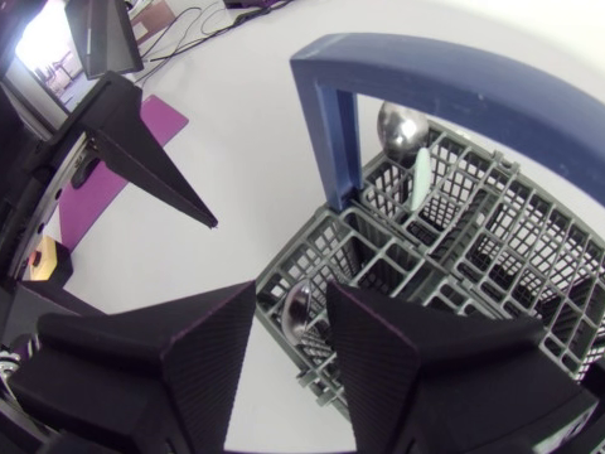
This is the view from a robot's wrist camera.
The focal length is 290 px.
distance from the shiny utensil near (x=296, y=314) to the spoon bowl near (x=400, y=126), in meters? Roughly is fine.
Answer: 0.10 meters
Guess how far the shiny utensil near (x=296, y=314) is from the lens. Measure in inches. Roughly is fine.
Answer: 5 inches
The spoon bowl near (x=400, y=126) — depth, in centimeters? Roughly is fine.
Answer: 13 centimeters
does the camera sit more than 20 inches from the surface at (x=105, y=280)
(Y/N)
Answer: N
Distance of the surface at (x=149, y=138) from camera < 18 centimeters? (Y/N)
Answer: Y
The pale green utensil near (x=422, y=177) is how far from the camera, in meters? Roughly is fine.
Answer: 0.11 meters
